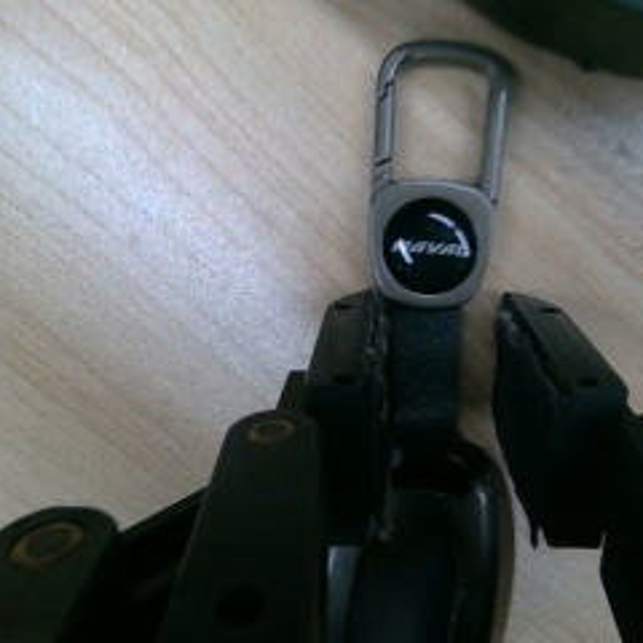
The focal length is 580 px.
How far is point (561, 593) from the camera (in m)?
0.122
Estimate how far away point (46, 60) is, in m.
0.098
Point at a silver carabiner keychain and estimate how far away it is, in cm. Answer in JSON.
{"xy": [430, 215], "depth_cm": 8.3}
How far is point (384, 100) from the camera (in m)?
0.097
